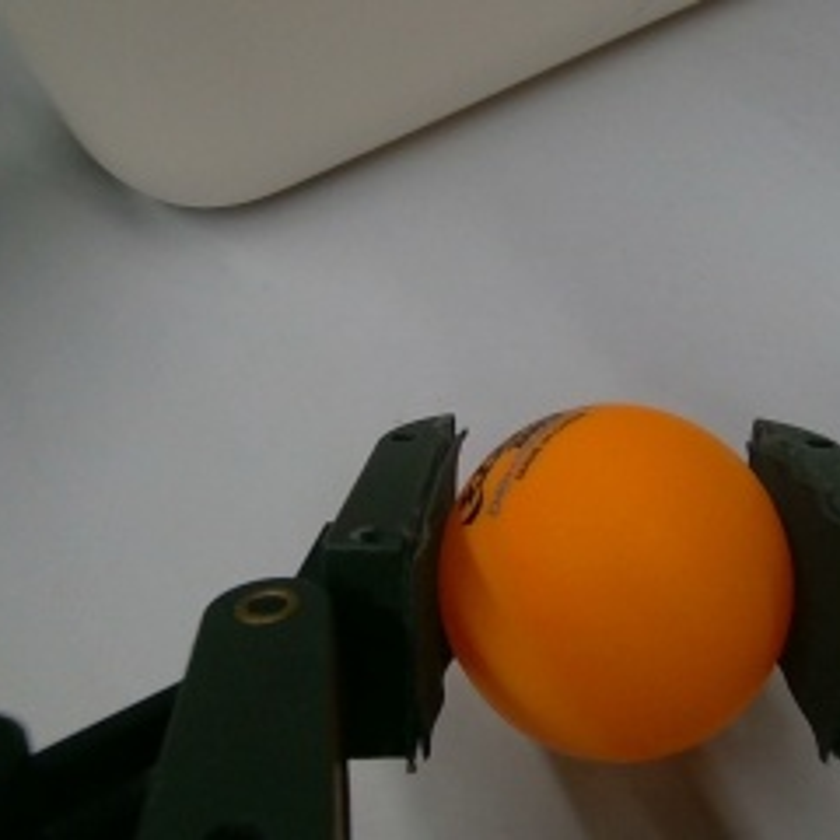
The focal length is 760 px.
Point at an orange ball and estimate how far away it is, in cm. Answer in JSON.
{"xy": [614, 544], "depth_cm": 6.4}
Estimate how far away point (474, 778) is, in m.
0.111
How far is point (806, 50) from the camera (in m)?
0.201
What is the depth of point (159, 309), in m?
0.171
